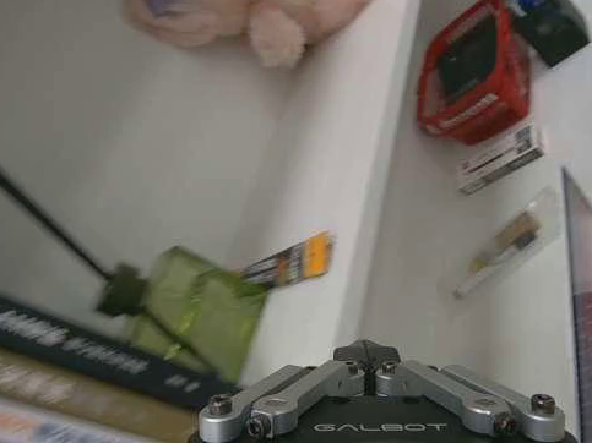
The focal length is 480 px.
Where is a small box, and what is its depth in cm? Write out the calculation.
Pixel: (494, 158)
Opposite edges: (459, 178), (541, 134)
Size in the image = √((541 - 459)² + (178 - 134)²) = 93 px
True size ≈ 14.7 cm
Depth = focal length × true size / size in the image = 480 × 14.7 / 93 = 75.9 cm
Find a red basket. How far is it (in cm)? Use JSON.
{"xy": [498, 103], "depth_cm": 76.1}
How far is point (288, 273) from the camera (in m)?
0.382
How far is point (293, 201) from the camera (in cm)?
46.8
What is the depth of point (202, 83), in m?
0.589
